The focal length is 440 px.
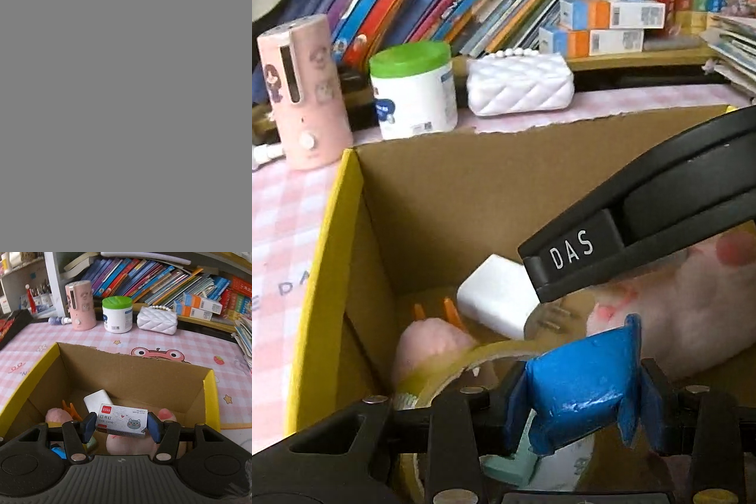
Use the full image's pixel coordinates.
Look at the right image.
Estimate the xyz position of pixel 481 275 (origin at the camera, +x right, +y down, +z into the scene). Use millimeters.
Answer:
(-14, 15, 277)

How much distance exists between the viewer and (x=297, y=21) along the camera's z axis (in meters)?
0.397

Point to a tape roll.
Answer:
(444, 376)

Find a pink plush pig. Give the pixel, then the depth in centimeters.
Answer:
(699, 305), 20.1 centimeters

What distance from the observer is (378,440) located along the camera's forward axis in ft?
0.264

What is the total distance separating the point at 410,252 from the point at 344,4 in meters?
0.429

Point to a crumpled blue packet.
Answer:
[584, 391]

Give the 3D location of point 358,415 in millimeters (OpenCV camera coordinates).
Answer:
(-34, 35, 91)

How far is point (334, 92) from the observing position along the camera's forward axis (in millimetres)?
442

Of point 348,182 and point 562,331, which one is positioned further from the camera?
point 562,331

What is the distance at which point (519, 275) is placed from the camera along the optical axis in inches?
10.83

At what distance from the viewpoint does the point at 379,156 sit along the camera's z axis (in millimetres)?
240

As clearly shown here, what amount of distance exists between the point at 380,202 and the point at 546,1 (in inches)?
18.15

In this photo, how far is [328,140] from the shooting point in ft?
1.505

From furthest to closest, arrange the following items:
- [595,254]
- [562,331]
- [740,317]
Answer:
[562,331], [740,317], [595,254]

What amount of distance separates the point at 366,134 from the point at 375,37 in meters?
0.142

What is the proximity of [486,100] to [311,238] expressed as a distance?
0.249 meters

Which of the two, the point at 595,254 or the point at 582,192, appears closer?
the point at 595,254

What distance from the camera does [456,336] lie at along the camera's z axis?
0.203m

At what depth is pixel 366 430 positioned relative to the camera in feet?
0.276
